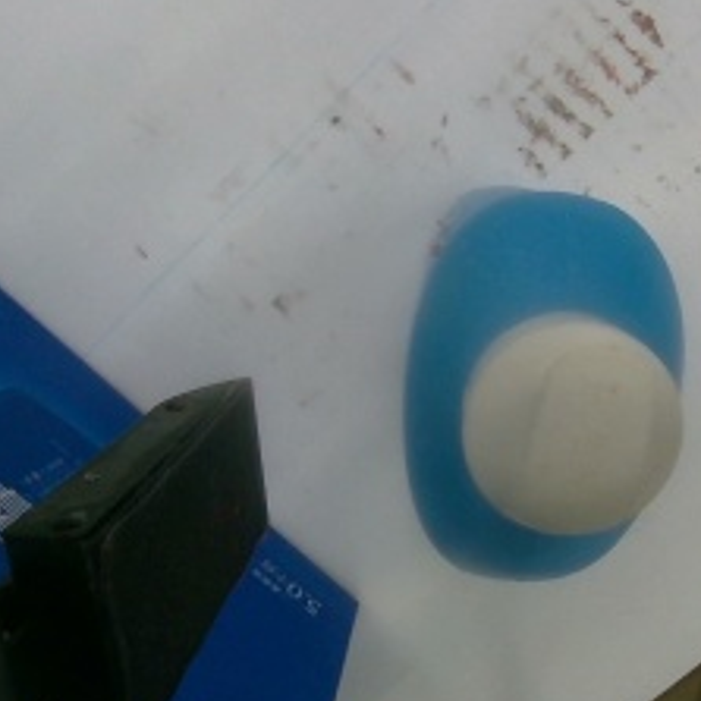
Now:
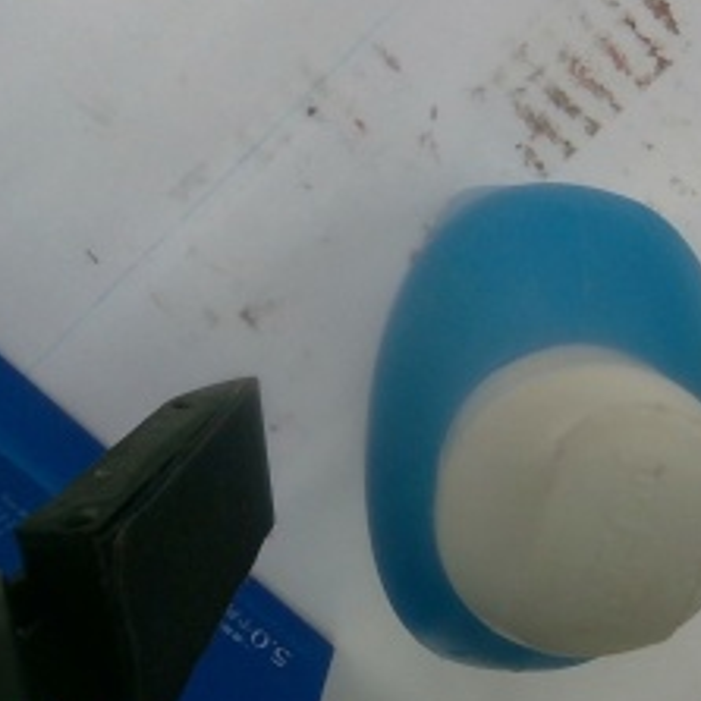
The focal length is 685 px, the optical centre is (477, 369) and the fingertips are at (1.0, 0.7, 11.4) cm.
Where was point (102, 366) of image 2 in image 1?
[151, 349]
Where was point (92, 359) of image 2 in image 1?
[143, 344]
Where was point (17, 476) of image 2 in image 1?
[85, 444]
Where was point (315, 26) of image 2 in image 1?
[338, 45]
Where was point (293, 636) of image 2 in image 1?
[324, 591]
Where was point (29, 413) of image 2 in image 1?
[90, 391]
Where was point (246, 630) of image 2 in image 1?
[283, 582]
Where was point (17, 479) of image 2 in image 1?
[86, 447]
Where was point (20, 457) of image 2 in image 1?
[86, 429]
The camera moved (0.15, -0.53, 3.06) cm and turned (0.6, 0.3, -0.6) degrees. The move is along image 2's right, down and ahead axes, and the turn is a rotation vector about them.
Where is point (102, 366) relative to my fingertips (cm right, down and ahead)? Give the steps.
Match in image 1: (151, 349)
Lens distortion: small
Corrected for the turn = (151, 349) rotated by (-0.6, -0.3, 0.6) degrees = (147, 353)
Parallax in x = 147 − 102 = 45 px
Pixels from centre = 147 − 477 = -330 px
Depth = (focal length × move right − pixels from centre × move ahead) / parallax = (685 × 0.15 − (-330) × 3.06) / 45 = (102.75 − (-1009.8)) / 45 = 1112.55 / 45 = 24.7 cm
Right of the camera ≈ -13.7 cm
Down from the camera ≈ -0.1 cm
From the fingertips = (right, down, depth) − fingertips = (-13.7, -0.1, 24.7) − (1.0, 0.7, 11.4) = (-14.7, -0.8, 13.3) cm
Is that point where the fingertips would close? no
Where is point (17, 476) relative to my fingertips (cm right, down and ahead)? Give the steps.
Match in image 1: (85, 444)
Lens distortion: small
Corrected for the turn = (85, 444) rotated by (-0.6, -0.3, 0.6) degrees = (79, 447)
Parallax in x = 79 − 17 = 62 px
Pixels from centre = 79 − 477 = -398 px
Depth = (focal length × move right − pixels from centre × move ahead) / parallax = (685 × 0.15 − (-398) × 3.06) / 62 = (102.75 − (-1217.88)) / 62 = 1320.63 / 62 = 21.3 cm
Right of the camera ≈ -14.5 cm
Down from the camera ≈ 3.4 cm
From the fingertips = (right, down, depth) − fingertips = (-14.5, 3.4, 21.3) − (1.0, 0.7, 11.4) = (-15.5, 2.7, 9.9) cm
Is that point where the fingertips would close? no
